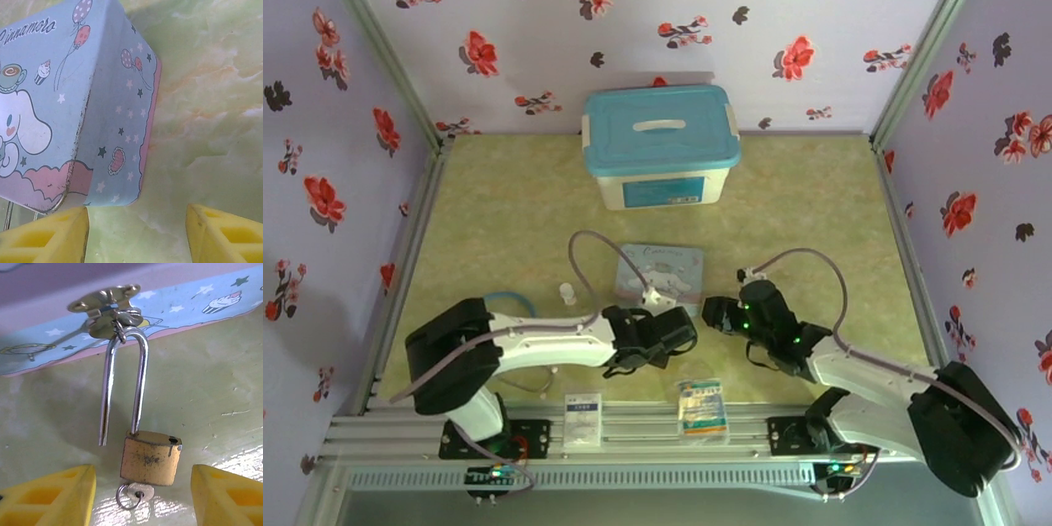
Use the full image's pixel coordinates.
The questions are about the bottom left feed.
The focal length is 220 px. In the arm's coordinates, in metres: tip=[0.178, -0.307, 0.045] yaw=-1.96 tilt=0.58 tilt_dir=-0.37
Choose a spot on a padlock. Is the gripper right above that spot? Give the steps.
Padlock: at (151, 457)
Spot straight below the gripper: (143, 454)
Offset right in the picture ≈ 0.004 m
Offset up in the picture ≈ -0.002 m
Picture right, in the arm's axes = (cos(yaw), sin(yaw)) = (cos(-1.96), sin(-1.96)) = (-0.379, -0.925)
Picture up, in the arm's axes = (-sin(yaw), cos(yaw)) = (0.925, -0.379)
Move = offset right × picture right + offset up × picture up = 0.004 × (-0.379, -0.925) + (-0.002) × (0.925, -0.379) = (-0.003, -0.003) m
Goal = tip + move = (0.178, -0.307) + (-0.003, -0.003) = (0.175, -0.310) m
Distance to move = √((-0.003)² + (-0.003)²) = 0.004 m
Lined up (within 0.02 m)? 0.004 < 0.02, so yes
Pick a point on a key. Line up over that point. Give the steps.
Key: at (139, 492)
Spot straight below the gripper: (143, 454)
Offset right in the picture ≈ -0.003 m
Offset up in the picture ≈ -0.025 m
Picture right, in the arm's axes = (cos(yaw), sin(yaw)) = (cos(-1.96), sin(-1.96)) = (-0.379, -0.925)
Picture up, in the arm's axes = (-sin(yaw), cos(yaw)) = (0.925, -0.379)
Move = offset right × picture right + offset up × picture up = -0.003 × (-0.379, -0.925) + (-0.025) × (0.925, -0.379) = (-0.022, 0.012) m
Goal = tip + move = (0.178, -0.307) + (-0.022, 0.012) = (0.156, -0.295) m
Distance to move = √((-0.022)² + 0.012²) = 0.025 m
Lined up to begin with (within 0.02 m)? 0.025 ≥ 0.02, so no
